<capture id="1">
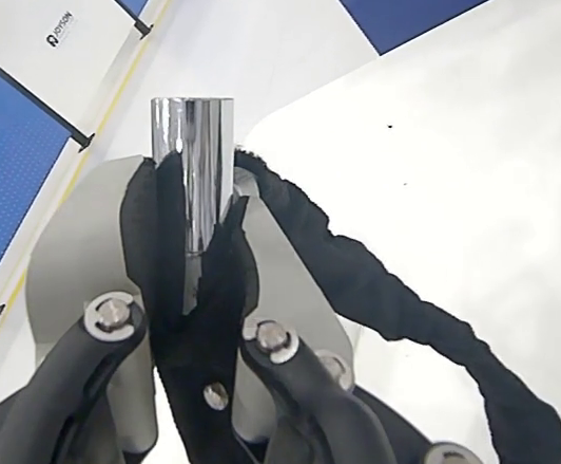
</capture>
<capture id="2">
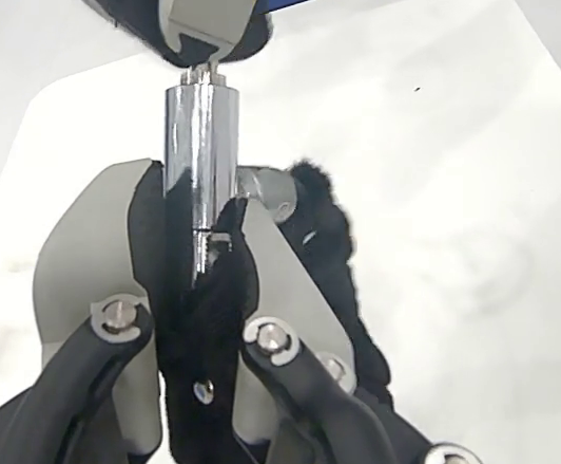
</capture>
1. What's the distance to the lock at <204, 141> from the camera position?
117 mm
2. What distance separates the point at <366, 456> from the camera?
74 mm
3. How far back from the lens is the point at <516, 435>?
308 mm
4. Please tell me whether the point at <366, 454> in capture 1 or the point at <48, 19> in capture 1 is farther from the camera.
the point at <48, 19> in capture 1
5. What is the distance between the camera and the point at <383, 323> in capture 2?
366 mm
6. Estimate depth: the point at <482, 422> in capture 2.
316 mm
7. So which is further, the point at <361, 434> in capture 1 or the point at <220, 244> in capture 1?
the point at <220, 244> in capture 1
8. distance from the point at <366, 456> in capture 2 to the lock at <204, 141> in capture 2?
74 mm
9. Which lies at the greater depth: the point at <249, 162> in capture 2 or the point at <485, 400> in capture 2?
the point at <249, 162> in capture 2
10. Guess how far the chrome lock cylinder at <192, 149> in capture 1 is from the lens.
111 mm
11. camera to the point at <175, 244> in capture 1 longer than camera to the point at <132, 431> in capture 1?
yes
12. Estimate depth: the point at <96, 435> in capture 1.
73 mm
